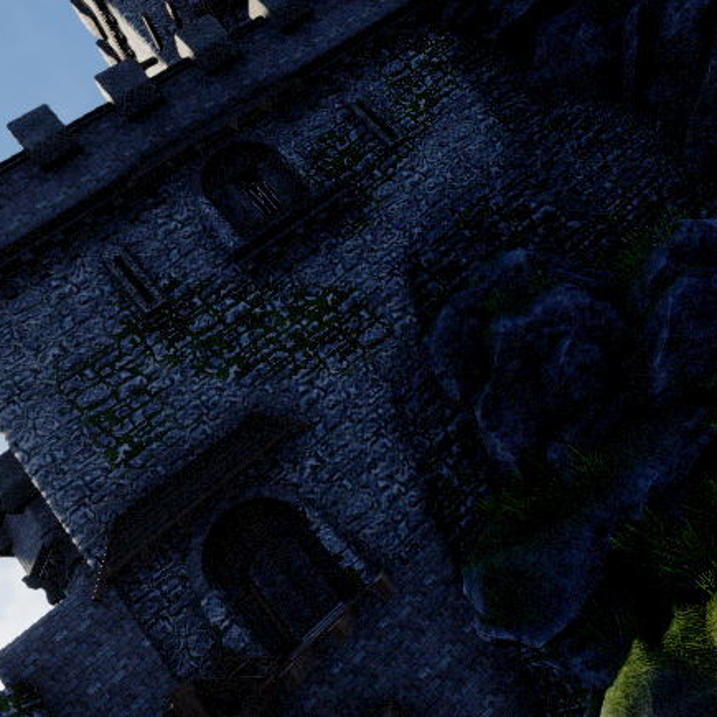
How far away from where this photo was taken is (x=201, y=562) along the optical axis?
46.0ft

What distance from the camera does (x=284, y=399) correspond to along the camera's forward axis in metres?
15.3

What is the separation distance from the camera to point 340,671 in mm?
12882

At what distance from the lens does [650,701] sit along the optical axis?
6.28 metres

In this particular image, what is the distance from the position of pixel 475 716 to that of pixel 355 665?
123 inches

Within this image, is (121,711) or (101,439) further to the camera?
(101,439)

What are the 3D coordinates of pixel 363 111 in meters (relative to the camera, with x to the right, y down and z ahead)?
(0.28, -8.39, 18.14)

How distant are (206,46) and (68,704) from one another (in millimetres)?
19160

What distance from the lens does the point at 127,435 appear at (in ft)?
50.1

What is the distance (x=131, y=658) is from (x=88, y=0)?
31.2m

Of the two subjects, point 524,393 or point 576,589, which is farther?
point 524,393

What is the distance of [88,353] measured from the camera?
52.9 ft

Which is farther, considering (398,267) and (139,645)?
(398,267)

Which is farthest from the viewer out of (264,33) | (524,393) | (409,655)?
(264,33)

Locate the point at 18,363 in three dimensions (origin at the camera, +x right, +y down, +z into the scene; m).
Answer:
(-9.38, 0.15, 16.17)

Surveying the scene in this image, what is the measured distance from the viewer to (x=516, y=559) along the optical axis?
30.8 ft

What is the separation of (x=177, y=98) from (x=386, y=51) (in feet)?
24.1

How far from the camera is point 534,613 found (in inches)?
340

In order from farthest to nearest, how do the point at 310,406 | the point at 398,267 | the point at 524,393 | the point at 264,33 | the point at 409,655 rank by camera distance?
the point at 264,33, the point at 398,267, the point at 310,406, the point at 409,655, the point at 524,393

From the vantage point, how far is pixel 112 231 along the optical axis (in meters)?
17.4

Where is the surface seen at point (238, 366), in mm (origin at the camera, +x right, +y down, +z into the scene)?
(-3330, 244, 15681)

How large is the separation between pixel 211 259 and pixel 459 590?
11923mm

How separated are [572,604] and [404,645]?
6047mm
